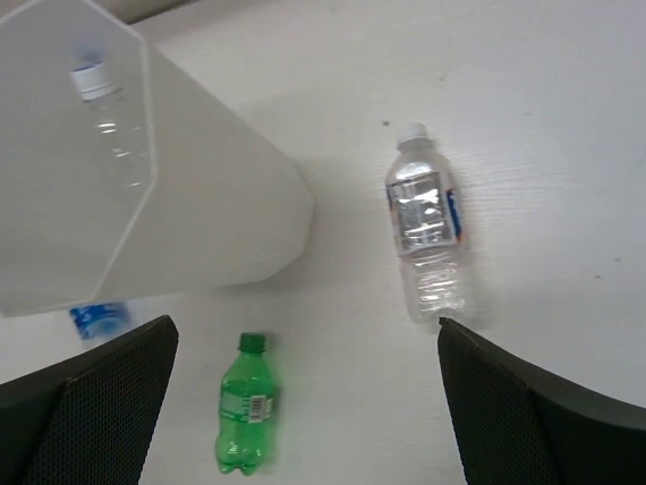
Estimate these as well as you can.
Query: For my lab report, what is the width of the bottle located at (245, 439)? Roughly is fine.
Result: Roughly 6 centimetres.
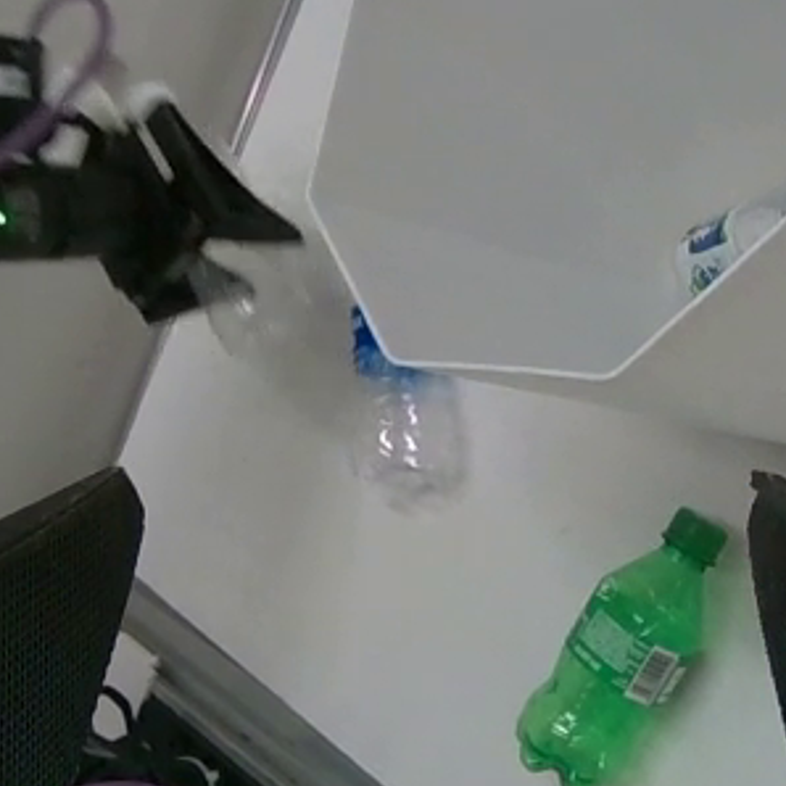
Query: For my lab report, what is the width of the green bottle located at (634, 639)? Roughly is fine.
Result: Roughly 6 centimetres.
